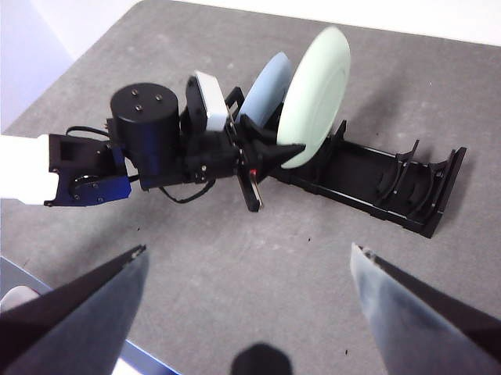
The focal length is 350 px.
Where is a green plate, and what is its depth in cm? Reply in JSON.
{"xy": [316, 93], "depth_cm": 40.4}
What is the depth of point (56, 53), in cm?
149.9
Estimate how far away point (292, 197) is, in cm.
60.6
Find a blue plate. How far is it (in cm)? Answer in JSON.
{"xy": [267, 90], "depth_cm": 49.8}
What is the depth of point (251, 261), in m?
0.56
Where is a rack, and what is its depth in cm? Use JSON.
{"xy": [391, 183], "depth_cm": 55.8}
